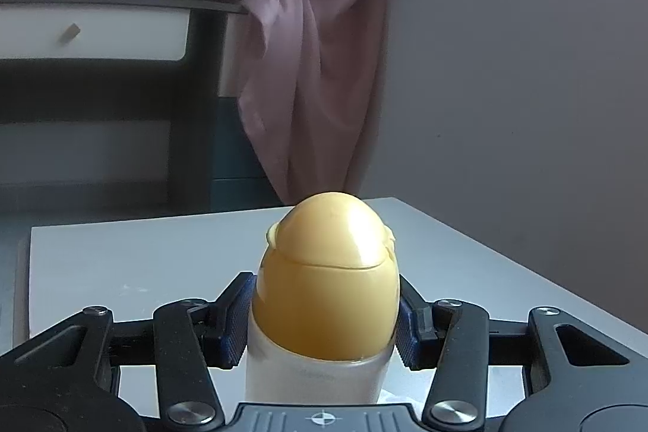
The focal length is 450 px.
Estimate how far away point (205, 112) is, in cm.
119.6
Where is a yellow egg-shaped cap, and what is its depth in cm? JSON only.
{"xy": [325, 300], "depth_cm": 10.5}
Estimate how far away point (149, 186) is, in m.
1.588
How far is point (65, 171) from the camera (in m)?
1.413
